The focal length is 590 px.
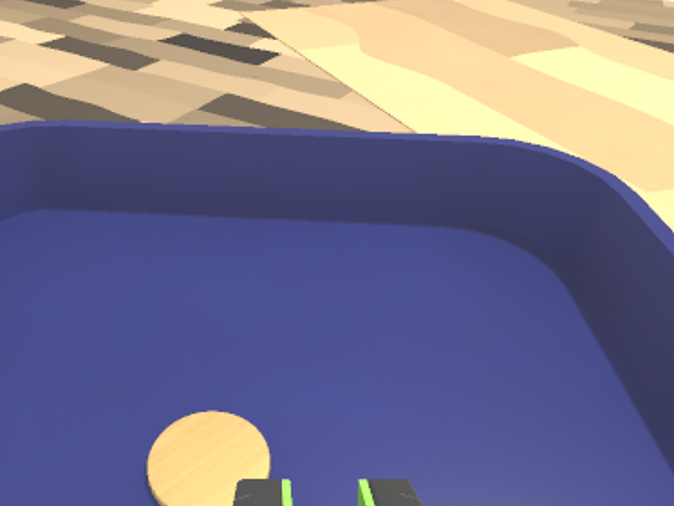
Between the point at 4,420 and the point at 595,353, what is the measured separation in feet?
0.43

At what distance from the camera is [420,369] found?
0.447ft

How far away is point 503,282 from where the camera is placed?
0.17 metres

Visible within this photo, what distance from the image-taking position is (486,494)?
112mm

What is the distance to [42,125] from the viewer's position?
0.534 ft

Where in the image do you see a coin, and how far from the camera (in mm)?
[205, 465], 107 mm

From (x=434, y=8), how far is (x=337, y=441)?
1.284ft

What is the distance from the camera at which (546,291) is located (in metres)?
0.17

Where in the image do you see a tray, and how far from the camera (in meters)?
(297, 302), 0.151 meters

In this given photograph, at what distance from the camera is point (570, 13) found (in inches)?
17.57

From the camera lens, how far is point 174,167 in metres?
0.17

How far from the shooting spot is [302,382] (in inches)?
5.09

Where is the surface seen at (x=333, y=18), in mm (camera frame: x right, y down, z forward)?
(-3, -157, 398)

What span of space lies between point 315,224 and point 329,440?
79mm

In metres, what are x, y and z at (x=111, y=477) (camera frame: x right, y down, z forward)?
(-0.042, 0.042, 0.105)
